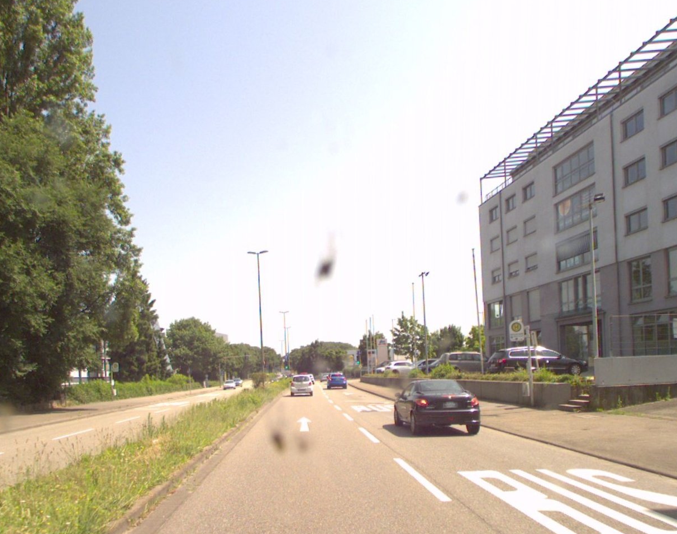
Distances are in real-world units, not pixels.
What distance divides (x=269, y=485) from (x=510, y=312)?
152 ft

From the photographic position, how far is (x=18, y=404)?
1083 inches

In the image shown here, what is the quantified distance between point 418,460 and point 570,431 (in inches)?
210

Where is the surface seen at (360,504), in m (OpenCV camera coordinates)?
(0.25, 2.72, 5.98)

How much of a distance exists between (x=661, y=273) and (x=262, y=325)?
2459 cm

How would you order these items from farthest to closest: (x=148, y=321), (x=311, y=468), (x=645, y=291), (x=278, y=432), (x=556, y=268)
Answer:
(x=148, y=321)
(x=556, y=268)
(x=645, y=291)
(x=278, y=432)
(x=311, y=468)

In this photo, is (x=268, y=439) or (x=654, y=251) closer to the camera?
(x=268, y=439)

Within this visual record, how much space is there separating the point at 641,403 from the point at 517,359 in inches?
370

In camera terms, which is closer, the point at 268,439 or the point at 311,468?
the point at 311,468

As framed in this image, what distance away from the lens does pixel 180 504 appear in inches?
235

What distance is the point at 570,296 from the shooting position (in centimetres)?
4186

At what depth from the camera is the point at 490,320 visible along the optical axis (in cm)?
5432

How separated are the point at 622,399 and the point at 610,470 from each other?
953 centimetres

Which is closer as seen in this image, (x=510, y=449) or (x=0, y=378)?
(x=510, y=449)

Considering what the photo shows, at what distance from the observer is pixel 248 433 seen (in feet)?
45.6

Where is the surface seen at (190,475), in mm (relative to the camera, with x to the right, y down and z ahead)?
(-2286, 3126, 7713)

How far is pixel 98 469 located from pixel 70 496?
840 millimetres

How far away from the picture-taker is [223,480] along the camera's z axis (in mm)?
7363

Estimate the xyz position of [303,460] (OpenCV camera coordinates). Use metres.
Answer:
(-0.64, 3.41, 9.27)

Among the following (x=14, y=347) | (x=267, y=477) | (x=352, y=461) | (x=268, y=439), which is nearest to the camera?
(x=267, y=477)

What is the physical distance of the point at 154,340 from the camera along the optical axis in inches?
3010

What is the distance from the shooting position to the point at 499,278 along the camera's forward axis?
5507 cm

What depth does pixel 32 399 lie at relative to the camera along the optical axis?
94.8 feet
